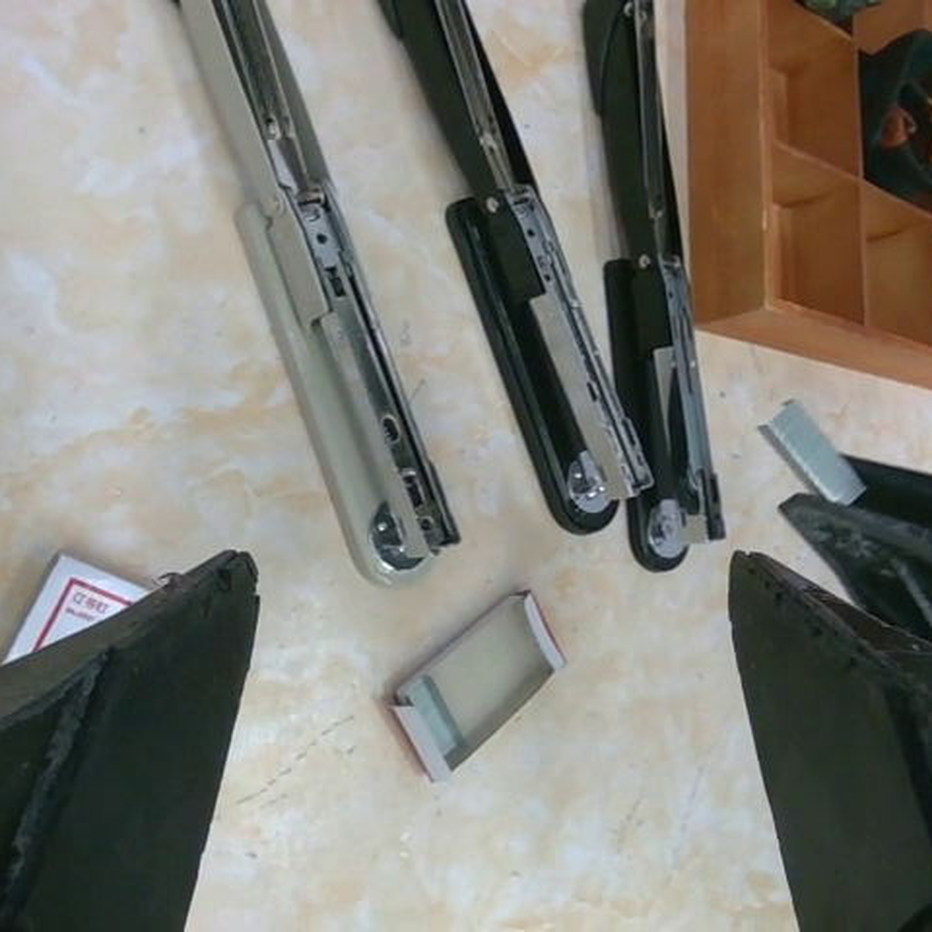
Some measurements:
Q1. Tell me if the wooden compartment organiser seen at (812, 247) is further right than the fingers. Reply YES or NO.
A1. YES

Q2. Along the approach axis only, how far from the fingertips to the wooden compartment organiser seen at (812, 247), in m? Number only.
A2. 0.330

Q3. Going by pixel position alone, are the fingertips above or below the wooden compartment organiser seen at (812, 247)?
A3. below

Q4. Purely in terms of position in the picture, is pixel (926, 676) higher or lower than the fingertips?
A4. lower

